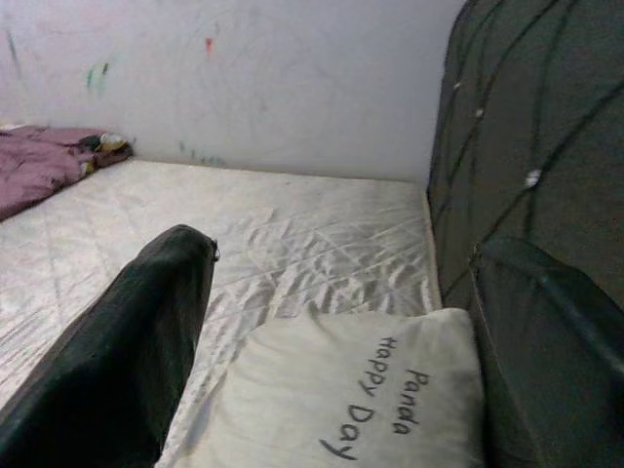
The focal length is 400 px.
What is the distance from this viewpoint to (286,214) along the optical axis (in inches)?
41.01

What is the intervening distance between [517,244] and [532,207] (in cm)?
31.0

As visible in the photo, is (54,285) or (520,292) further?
(54,285)

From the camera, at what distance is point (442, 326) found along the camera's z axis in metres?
0.48

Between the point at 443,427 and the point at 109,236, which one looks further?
the point at 109,236

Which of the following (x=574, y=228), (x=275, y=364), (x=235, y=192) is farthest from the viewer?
(x=235, y=192)

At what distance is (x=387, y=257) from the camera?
0.87m

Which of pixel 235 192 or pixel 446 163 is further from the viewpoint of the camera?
pixel 235 192

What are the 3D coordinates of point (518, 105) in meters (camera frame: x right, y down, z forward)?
(0.225, -0.137, 0.433)

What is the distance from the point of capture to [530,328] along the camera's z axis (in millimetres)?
77

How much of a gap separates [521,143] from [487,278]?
1.226 feet

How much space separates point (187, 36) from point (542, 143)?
1133 mm

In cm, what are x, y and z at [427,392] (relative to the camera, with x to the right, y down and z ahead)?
(11.5, 16.0, 39.4)

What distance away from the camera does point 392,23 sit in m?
1.03

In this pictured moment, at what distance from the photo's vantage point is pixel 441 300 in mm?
728

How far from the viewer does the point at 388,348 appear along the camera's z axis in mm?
443

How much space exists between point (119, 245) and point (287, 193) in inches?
18.18

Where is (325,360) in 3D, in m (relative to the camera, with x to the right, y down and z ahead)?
(0.015, 0.139, 0.429)

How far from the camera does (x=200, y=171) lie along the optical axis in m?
1.31

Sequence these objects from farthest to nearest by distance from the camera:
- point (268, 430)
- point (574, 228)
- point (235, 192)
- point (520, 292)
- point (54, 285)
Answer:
point (235, 192) > point (54, 285) > point (268, 430) > point (574, 228) > point (520, 292)

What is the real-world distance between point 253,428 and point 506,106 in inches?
17.68

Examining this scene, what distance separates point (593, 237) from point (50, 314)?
817 millimetres

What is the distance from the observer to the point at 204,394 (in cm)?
57.6
